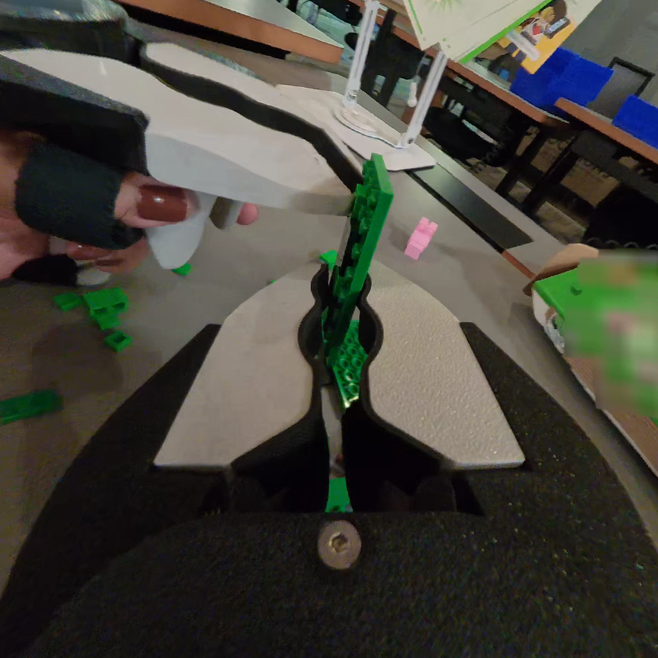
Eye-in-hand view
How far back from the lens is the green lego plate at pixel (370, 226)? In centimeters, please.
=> ~9.2 centimeters
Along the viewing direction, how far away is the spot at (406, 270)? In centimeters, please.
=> ~30.8 centimeters
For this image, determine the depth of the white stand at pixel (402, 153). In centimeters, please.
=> ~50.0 centimeters
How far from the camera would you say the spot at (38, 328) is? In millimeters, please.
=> ~168 millimeters
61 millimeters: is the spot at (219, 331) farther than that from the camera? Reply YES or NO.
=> YES
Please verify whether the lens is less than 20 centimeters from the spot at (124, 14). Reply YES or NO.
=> YES
